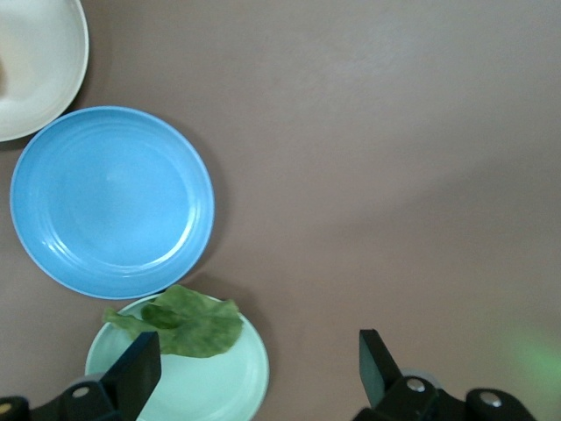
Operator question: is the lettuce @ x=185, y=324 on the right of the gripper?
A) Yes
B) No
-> B) No
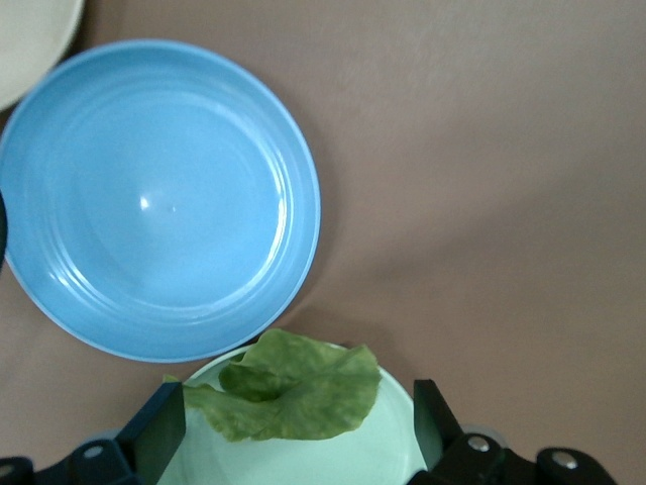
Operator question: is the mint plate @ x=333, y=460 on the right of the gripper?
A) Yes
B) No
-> A) Yes
